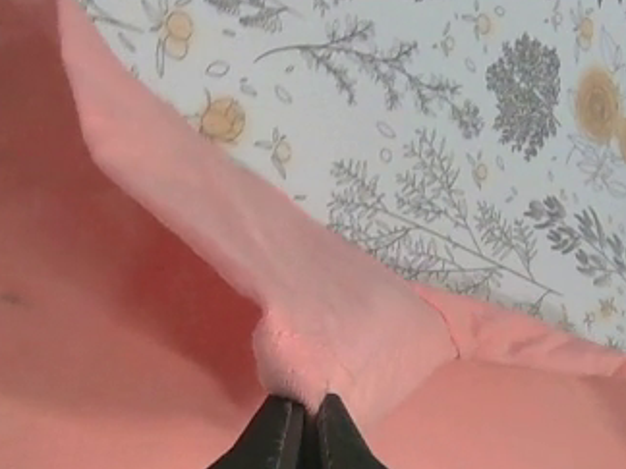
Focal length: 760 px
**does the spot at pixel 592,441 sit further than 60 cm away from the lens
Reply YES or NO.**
NO

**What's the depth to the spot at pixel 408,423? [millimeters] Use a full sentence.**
The spot at pixel 408,423 lies at roughly 350 mm from the camera.

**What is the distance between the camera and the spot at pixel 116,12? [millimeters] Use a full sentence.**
The spot at pixel 116,12 sits 282 mm from the camera.

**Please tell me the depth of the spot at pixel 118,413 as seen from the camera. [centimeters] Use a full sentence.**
Along the camera's viewing axis, the spot at pixel 118,413 is 27.7 cm out.

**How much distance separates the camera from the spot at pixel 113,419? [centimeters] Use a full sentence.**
The estimated depth of the spot at pixel 113,419 from the camera is 27.6 cm.

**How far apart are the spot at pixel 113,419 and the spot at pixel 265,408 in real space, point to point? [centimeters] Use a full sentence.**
The actual distance between the spot at pixel 113,419 and the spot at pixel 265,408 is close to 16.5 cm.

